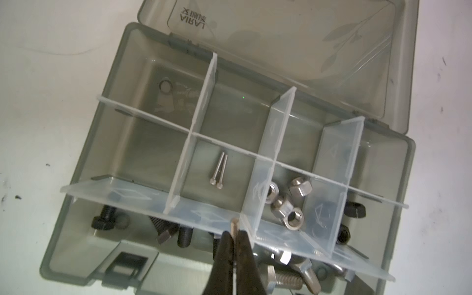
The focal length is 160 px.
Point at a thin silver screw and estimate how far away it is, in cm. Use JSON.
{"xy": [220, 161], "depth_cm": 18.4}
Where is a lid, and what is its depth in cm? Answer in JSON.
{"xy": [335, 47], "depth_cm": 20.9}
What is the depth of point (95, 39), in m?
0.17
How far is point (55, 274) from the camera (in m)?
0.12
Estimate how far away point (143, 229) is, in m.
0.17
